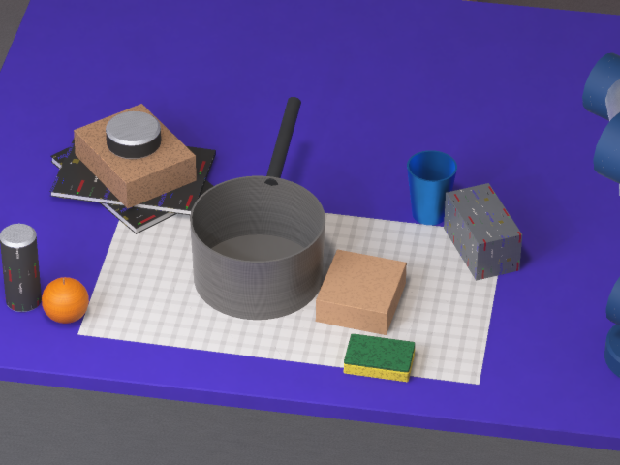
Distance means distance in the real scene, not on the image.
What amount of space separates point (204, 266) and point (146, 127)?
1.008 feet

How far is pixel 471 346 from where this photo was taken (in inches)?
139.51

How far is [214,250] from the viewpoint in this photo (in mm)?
3696

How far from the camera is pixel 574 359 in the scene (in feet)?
11.564

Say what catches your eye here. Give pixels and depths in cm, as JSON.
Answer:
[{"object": "box", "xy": [360, 292], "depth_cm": 356.6}]

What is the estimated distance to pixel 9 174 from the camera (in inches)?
151.16

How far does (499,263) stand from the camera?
3.648 m

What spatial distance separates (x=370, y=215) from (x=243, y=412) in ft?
3.268

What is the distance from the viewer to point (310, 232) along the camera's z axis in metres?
3.668

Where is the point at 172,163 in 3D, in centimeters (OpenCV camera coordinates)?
(-21.2, -10.7, 374.8)

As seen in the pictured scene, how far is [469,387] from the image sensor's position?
3.479 meters

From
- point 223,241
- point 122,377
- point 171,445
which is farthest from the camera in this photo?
point 171,445

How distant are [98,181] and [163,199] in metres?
0.111

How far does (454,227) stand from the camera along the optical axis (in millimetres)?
3694

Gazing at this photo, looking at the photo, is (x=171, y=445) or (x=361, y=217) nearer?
(x=361, y=217)

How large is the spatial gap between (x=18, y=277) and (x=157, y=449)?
3.640ft

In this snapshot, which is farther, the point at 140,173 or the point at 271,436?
the point at 271,436

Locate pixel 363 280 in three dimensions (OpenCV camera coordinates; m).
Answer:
(0.079, 0.071, 3.586)
